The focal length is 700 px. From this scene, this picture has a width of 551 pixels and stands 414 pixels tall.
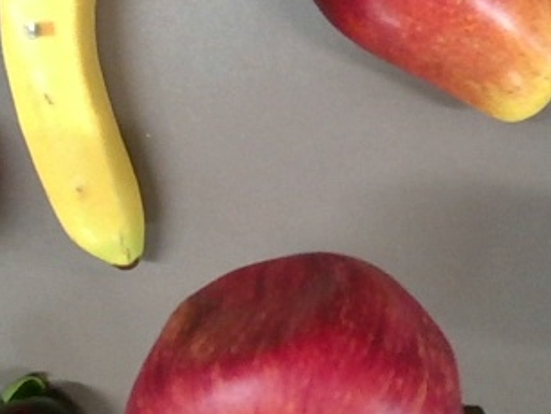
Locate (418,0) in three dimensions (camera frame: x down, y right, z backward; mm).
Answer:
(-71, 49, -235)

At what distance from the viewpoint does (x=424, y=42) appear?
24.3cm

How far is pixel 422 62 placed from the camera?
25.0 centimetres

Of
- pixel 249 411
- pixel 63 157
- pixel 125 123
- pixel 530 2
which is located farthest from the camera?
pixel 125 123

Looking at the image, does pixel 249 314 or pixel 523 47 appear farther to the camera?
pixel 523 47

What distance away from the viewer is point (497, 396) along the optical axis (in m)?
0.332

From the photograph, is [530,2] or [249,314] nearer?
[249,314]

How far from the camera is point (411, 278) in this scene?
32.1 cm

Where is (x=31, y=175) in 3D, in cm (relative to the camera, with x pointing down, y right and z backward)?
(-1.5, -11.2, -33.4)

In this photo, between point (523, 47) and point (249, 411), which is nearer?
point (249, 411)

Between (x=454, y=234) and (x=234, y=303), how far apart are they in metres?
0.200

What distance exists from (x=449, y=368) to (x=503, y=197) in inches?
7.39

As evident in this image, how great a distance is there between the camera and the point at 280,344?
120 mm

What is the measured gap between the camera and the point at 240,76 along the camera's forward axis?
0.308 m

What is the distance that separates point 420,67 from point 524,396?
17.6cm

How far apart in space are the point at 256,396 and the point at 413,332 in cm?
3.3

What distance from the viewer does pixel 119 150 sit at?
0.304m

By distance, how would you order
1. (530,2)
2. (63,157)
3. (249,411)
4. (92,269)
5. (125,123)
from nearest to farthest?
(249,411) → (530,2) → (63,157) → (125,123) → (92,269)

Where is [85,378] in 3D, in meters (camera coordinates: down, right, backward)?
(0.086, -0.094, -0.361)

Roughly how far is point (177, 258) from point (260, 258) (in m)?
0.039

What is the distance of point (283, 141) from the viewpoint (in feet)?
1.026

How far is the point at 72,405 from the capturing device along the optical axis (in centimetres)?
35.9

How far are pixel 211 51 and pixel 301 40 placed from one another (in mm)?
40
